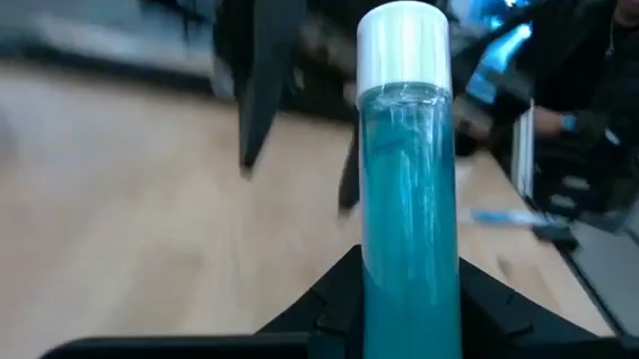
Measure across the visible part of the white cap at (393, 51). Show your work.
Physical size ≈ 2.3 cm
Opposite edges: (357, 53), (449, 50)
Apparent size = √((449 − 357)² + (53 − 50)²) = 92 px
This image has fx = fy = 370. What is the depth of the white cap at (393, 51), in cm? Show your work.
Distance = focal length × physical size ÷ apparent size = 370 × 2.3 ÷ 92 = 9.2 cm
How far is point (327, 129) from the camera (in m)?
0.54
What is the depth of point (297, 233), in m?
0.35
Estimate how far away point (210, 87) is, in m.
0.53
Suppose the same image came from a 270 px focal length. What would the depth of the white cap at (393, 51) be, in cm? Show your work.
Distance = focal length × physical size ÷ apparent size = 270 × 2.3 ÷ 92 = 6.8 cm
